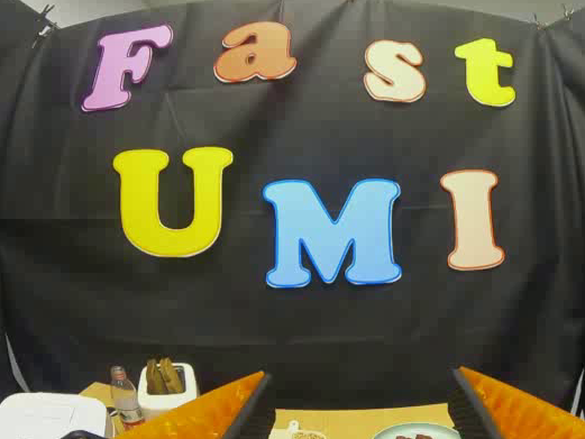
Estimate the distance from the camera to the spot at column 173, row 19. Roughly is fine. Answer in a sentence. The spot at column 173, row 19 sits about 0.98 m away.
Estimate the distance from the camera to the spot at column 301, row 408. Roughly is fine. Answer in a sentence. The spot at column 301, row 408 sits about 0.88 m away.
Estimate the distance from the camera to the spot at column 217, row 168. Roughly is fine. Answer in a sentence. The spot at column 217, row 168 sits about 0.93 m away.
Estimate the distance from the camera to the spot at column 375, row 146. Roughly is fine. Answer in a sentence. The spot at column 375, row 146 sits about 0.94 m away.
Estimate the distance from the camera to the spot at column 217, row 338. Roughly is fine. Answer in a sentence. The spot at column 217, row 338 sits about 0.90 m away.
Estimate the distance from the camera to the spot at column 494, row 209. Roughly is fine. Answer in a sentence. The spot at column 494, row 209 sits about 0.90 m away.
